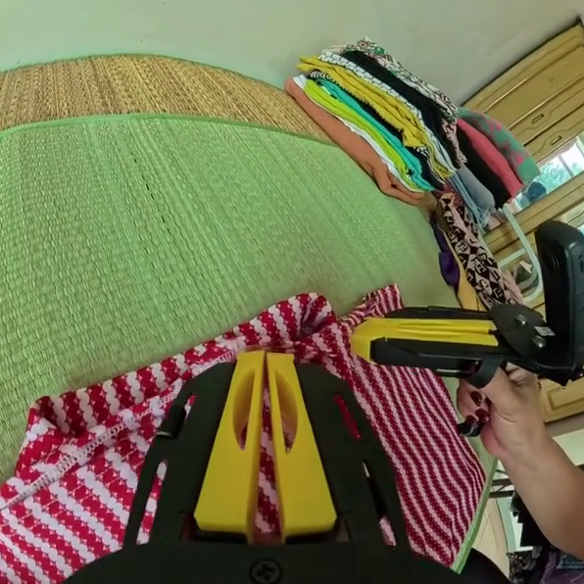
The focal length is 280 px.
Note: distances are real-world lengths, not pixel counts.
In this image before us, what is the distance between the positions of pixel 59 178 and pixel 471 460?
73.5 centimetres

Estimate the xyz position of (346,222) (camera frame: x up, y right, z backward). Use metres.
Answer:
(0.133, 0.102, -0.523)

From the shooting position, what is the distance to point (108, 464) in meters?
0.127

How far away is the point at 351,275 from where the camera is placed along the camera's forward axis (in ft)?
1.437

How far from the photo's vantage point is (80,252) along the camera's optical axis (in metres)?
0.216

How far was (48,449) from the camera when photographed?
107mm

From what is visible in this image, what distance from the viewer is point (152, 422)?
161 mm

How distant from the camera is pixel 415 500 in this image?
265 millimetres

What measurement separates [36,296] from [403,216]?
82.6 centimetres

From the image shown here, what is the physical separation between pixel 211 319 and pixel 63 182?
0.782 feet

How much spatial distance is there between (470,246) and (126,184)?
846 millimetres

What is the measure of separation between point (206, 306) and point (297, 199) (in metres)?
0.279

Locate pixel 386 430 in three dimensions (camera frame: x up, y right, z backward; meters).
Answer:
(-0.161, 0.120, -0.297)

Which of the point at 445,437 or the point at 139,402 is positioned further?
the point at 445,437

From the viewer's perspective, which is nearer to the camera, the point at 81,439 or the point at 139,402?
the point at 81,439

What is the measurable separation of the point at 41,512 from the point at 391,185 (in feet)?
2.991

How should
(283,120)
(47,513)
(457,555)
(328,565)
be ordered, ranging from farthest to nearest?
1. (283,120)
2. (457,555)
3. (47,513)
4. (328,565)

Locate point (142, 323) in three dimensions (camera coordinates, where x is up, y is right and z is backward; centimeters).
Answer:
(-2.2, -12.8, -21.7)

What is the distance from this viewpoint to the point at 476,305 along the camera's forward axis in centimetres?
70.4

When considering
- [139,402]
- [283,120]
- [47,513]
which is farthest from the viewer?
[283,120]

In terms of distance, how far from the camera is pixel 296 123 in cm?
69.1

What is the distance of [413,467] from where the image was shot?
287 mm

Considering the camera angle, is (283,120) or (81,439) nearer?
(81,439)
